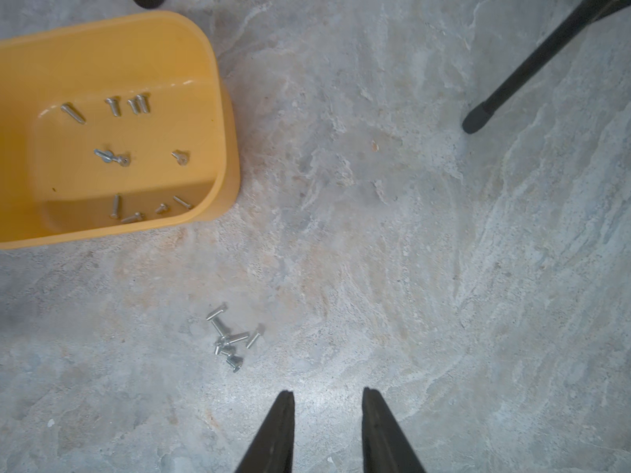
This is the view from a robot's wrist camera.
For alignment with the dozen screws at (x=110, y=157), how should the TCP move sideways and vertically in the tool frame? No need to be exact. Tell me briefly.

Correction is 24 centimeters left and 4 centimeters up.

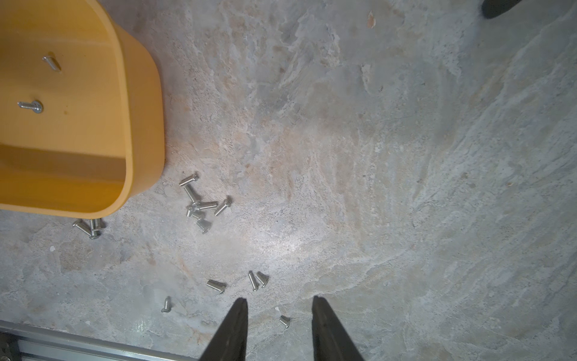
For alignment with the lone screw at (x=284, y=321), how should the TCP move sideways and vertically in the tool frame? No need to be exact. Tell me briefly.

Correction is 0 centimeters right and 17 centimeters down.

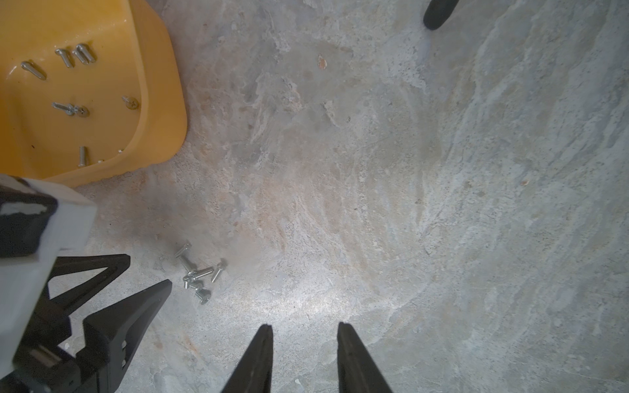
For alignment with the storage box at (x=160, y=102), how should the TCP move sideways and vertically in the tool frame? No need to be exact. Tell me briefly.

Correction is 12 centimeters left and 8 centimeters up.

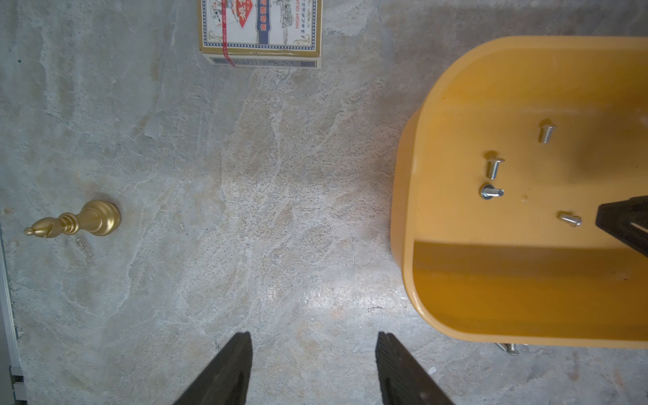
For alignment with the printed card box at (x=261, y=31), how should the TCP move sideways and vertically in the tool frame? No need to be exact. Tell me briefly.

Correction is 4 centimeters left and 12 centimeters up.

